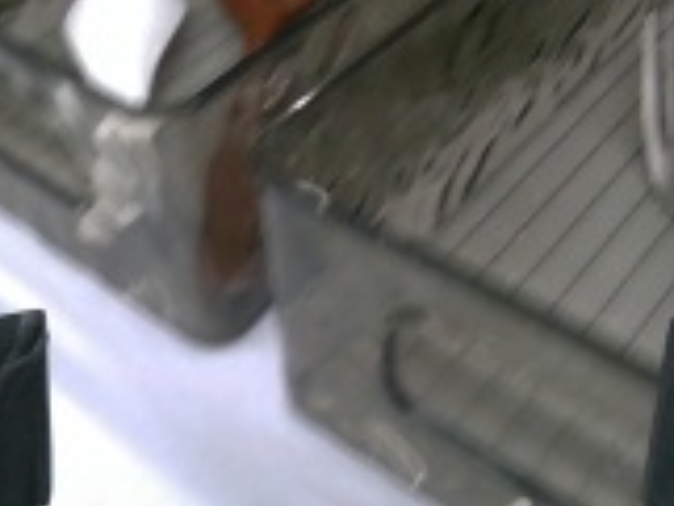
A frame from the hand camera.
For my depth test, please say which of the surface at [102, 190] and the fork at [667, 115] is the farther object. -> fork at [667, 115]
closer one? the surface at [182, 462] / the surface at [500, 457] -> surface at [500, 457]
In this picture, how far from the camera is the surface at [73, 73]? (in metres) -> 0.185
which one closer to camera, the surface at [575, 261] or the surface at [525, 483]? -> surface at [525, 483]
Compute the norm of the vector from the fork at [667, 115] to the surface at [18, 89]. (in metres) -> 0.179
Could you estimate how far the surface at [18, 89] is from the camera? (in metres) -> 0.200
